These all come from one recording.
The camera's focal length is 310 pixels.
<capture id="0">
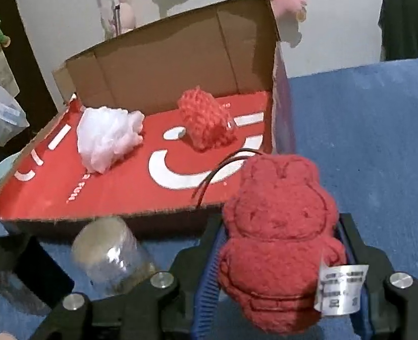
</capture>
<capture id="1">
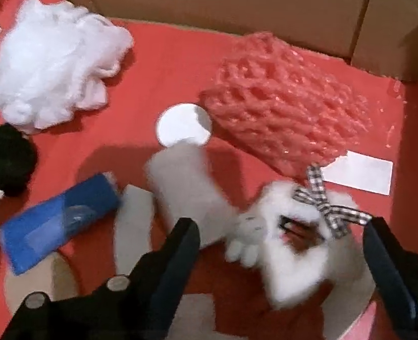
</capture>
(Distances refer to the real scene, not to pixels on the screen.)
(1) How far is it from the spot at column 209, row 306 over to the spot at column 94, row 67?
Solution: 13.7 cm
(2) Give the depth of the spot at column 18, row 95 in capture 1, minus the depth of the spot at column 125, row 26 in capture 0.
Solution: -110.2 cm
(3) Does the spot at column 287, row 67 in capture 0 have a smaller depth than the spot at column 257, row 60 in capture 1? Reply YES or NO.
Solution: NO
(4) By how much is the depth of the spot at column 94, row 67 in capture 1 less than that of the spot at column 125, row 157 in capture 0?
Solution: 24.1 cm
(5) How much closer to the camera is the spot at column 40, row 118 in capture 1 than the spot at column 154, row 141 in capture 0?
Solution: 25.4 cm
